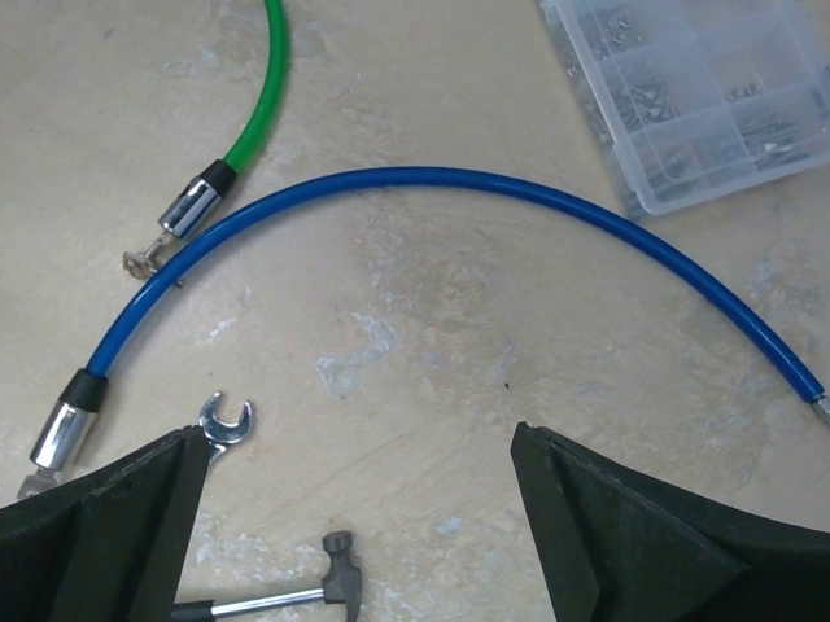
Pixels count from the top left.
1. Is the blue hose on the left or right of the gripper as seen in the photo?
right
2. how much further does the gripper need to advance to be level with the blue hose
Measure in centimetres. Leave out the unit.
23.9
